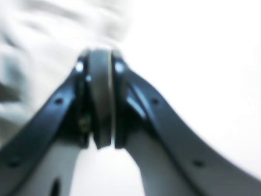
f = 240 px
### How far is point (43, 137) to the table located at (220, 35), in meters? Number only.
0.301

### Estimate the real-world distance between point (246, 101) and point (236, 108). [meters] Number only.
0.015

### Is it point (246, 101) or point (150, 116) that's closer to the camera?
point (150, 116)

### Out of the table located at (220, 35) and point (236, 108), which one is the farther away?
table located at (220, 35)

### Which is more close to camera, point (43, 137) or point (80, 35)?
point (43, 137)

